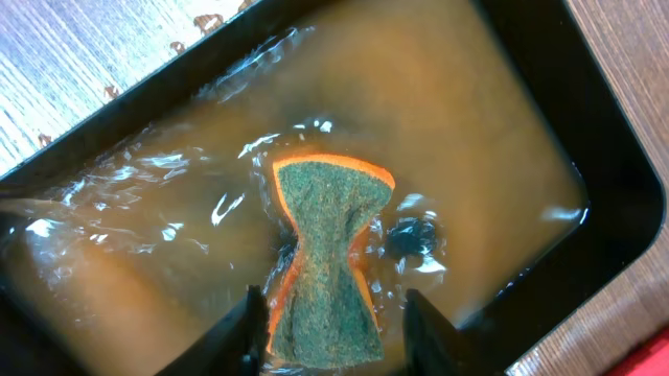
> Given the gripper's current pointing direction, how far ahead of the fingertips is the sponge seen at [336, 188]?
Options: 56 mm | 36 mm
56 mm
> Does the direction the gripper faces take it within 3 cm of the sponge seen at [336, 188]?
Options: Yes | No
Yes
